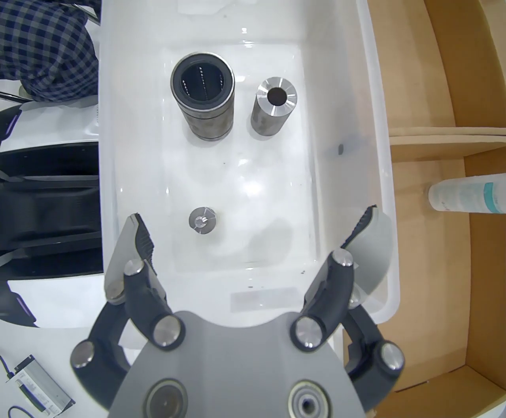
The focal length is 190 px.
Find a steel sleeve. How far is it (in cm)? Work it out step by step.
Location: (274, 104)
Opposite edges: (254, 102), (292, 110)
Size in the image = √((292 - 254)² + (110 - 102)²) = 39 px
True size ≈ 3.6 cm
Depth = focal length · true size / size in the image = 190 · 3.6 / 39 = 17.5 cm
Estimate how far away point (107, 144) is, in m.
0.119
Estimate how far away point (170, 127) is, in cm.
21.6
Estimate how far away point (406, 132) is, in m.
0.160
